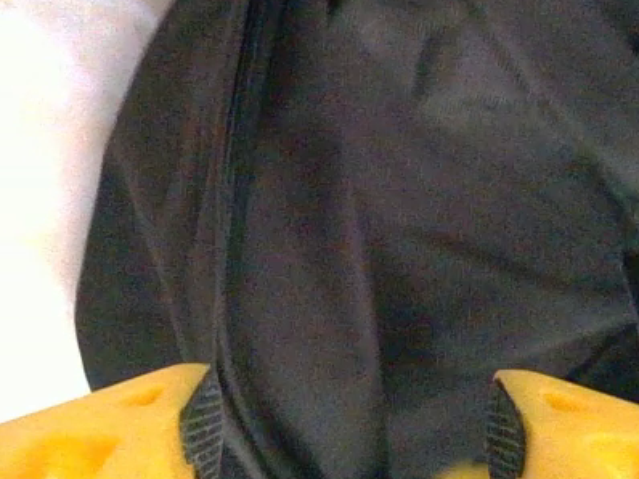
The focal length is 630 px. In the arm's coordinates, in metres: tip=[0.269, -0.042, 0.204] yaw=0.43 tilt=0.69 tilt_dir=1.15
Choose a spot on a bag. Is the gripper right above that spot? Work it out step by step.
Bag: at (435, 187)
Where the gripper would land: (162, 277)
Error right in the image ≈ 0.092 m
Error up in the image ≈ 0.025 m
Image right, in the arm's axes = (cos(yaw), sin(yaw)) = (cos(0.43), sin(0.43)) = (0.909, 0.417)
Image up, in the arm's axes = (-sin(yaw), cos(yaw)) = (-0.417, 0.909)
Move = error right × image right + error up × image up = 0.092 × (0.909, 0.417) + 0.025 × (-0.417, 0.909) = (0.073, 0.061) m
New position = tip + move = (0.269, -0.042) + (0.073, 0.061) = (0.342, 0.019) m
Length of the move = √(0.073² + 0.061²) = 0.095 m
Lined up (within 0.02 m)? 0.095 ≥ 0.02, so no
